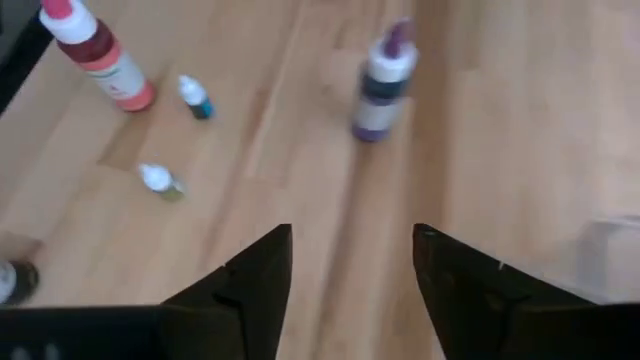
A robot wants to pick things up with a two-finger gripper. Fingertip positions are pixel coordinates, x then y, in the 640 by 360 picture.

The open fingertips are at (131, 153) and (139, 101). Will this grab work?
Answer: No

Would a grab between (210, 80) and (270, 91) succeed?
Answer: No

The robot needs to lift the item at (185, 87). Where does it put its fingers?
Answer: [[193, 128], [204, 80]]

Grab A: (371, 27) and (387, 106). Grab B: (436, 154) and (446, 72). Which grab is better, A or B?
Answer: A

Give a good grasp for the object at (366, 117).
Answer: [[356, 40], [421, 88]]

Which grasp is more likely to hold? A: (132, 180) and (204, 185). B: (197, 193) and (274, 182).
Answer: A

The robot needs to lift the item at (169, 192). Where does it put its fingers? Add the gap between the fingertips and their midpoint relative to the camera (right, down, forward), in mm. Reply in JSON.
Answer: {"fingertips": [[144, 163], [188, 210]], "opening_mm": 56, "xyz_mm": [-125, 4, 252]}

